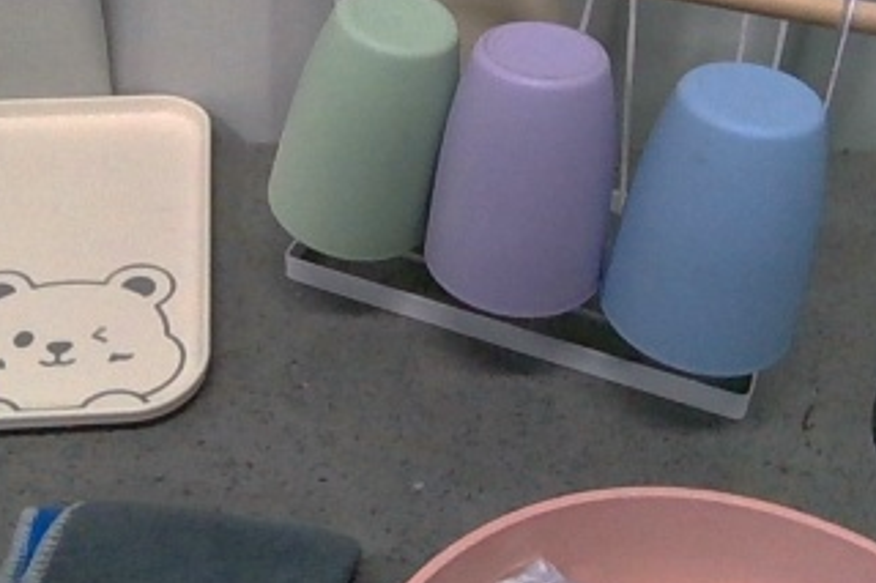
approach-axis distance from fingertips to the cup rack @ (535, 340): 31.5 centimetres
the cup rack @ (535, 340) lateral offset from jaws: 9.3 centimetres right
